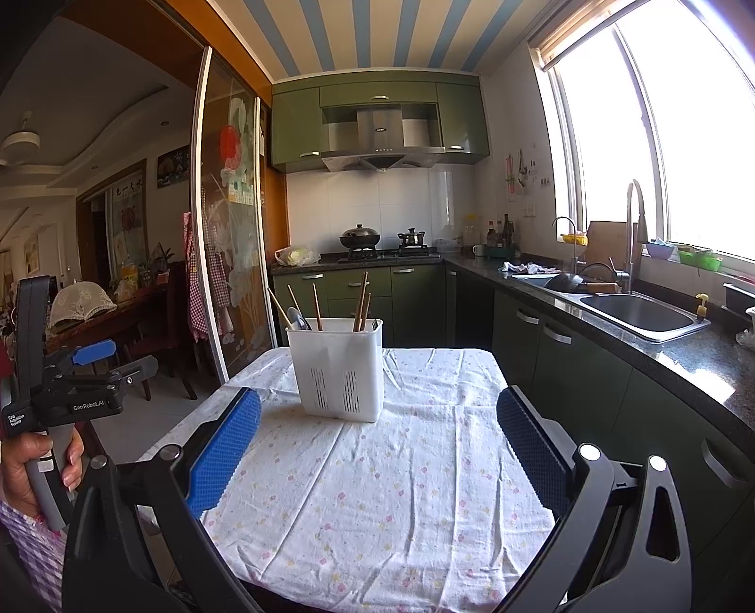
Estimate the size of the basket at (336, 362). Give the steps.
True size ≈ 16.3 cm
Edge pixels: (334, 318), (336, 417)
Apparent size = sqrt((336 - 334)^2 + (417 - 318)^2) = 99 px
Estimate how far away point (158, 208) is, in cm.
239.7
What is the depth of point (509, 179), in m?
1.84
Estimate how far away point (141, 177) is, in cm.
229.1
